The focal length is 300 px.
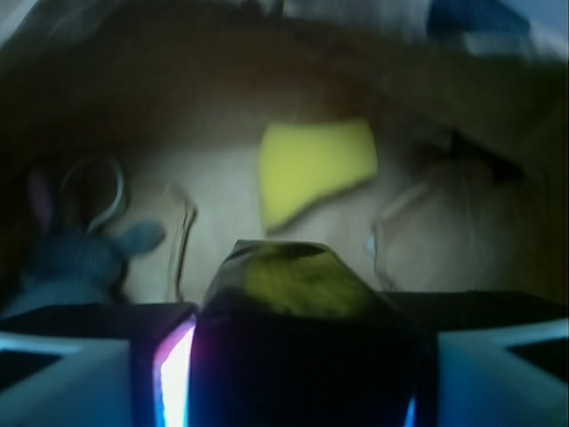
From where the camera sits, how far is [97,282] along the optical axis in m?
0.122

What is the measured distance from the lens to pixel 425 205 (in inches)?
5.86

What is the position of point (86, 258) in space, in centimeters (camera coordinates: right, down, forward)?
(-7.8, 1.7, 12.2)

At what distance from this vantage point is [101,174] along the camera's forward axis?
14.5 cm

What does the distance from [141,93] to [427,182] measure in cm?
14.7

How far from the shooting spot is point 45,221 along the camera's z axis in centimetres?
11.9

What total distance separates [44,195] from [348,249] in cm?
14.1

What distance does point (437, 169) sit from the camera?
0.148 metres

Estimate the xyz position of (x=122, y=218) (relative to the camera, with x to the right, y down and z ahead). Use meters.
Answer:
(-0.074, 0.000, 0.145)

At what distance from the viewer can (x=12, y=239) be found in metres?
0.141

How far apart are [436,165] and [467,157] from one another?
14mm

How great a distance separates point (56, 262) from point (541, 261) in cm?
21.2

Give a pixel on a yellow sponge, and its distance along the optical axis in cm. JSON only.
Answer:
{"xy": [316, 165], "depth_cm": 12.5}

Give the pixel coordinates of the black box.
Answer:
(303,319)

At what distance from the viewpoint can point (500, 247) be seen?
0.138 metres

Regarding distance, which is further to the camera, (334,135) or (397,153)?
(397,153)

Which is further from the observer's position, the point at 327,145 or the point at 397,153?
the point at 397,153

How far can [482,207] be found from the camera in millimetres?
141
